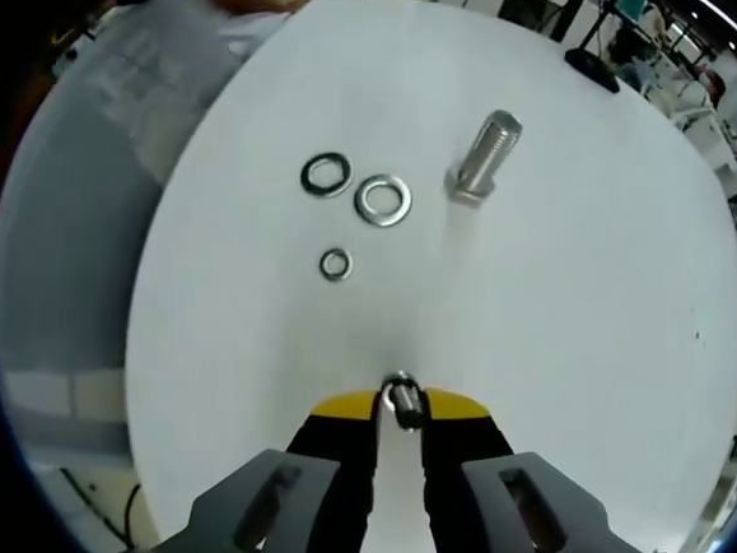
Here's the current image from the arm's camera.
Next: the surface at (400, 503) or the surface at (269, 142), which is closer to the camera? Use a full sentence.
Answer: The surface at (400, 503) and the surface at (269, 142) differ in depth, and the closer of them is the surface at (400, 503).
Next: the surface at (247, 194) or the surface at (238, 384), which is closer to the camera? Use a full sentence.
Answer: The surface at (247, 194) and the surface at (238, 384) differ in depth, and the closer of them is the surface at (238, 384).
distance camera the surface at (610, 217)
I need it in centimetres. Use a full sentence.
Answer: The camera is separated from the surface at (610, 217) by 15.8 centimeters.
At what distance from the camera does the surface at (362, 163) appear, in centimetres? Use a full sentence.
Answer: Measured from the camera, the surface at (362, 163) is 16.9 centimeters away.
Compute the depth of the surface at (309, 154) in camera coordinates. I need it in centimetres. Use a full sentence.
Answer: The surface at (309, 154) lies at roughly 17.2 centimeters from the camera.
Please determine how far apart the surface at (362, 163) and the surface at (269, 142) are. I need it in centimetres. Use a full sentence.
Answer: Measured in 3D, the distance from the surface at (362, 163) to the surface at (269, 142) is 7.7 centimeters.
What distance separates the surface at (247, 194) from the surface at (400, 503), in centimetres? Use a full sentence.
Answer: In the real scene, the surface at (247, 194) and the surface at (400, 503) are separated by 22.2 centimeters, point to point.
